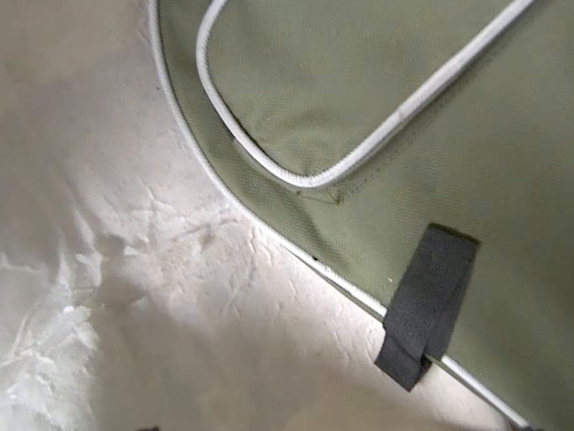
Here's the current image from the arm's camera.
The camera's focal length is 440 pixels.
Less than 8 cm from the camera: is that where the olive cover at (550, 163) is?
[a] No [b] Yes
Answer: a
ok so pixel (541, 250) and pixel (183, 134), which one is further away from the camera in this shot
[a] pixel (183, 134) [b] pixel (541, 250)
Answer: a
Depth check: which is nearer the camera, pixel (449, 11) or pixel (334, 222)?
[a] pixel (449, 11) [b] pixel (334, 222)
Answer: a
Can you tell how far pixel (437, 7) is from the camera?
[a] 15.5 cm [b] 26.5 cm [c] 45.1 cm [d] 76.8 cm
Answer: a
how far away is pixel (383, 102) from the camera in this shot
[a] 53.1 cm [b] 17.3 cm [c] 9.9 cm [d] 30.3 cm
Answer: b
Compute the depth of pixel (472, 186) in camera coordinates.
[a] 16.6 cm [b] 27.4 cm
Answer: a
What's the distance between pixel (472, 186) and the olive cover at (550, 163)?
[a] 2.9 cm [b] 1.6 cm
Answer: a
